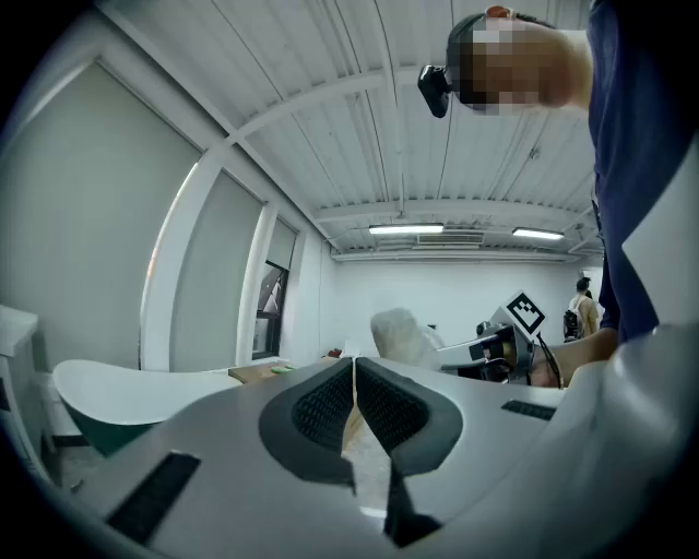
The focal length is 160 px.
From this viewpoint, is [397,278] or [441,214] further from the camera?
[397,278]

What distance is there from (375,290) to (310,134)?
2.954 m

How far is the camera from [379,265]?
3.673 m

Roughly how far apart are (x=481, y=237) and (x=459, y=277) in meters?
0.989

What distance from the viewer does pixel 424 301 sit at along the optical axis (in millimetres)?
3243

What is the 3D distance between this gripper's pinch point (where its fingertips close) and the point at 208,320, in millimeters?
1838

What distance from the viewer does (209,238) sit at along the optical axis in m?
1.265

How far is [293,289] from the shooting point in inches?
97.14

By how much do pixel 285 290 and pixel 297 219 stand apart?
112.8 centimetres

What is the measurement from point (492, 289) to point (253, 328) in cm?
427.6

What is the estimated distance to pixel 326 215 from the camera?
248.9cm

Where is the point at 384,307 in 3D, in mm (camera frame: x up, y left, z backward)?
(-588, -678, -3416)

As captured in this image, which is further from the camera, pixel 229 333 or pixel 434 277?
pixel 434 277

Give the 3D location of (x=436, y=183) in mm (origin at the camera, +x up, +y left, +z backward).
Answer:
(1231, -1072, -1820)

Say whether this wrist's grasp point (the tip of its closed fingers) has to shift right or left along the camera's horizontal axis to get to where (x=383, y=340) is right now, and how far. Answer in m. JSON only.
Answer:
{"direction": "right", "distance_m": 0.028}

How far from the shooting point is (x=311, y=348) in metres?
2.801

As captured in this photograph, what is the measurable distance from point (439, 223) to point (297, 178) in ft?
6.856

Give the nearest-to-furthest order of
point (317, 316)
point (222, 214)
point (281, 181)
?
point (222, 214) < point (281, 181) < point (317, 316)

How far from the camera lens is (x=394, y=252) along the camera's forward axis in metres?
3.212

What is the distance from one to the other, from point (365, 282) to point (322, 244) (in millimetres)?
1246

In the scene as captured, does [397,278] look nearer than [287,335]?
No

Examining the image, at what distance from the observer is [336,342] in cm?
344.7

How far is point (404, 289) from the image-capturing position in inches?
134.17

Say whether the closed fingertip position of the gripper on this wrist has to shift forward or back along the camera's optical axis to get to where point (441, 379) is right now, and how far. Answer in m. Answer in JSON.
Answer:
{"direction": "back", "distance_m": 0.037}

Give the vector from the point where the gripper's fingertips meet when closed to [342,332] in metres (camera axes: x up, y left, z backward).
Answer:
(-1.098, 0.233, -3.371)

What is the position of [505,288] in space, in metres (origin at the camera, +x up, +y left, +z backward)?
(-0.202, -3.306, -2.838)

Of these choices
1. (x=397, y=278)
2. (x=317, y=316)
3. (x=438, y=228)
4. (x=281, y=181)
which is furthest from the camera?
(x=397, y=278)
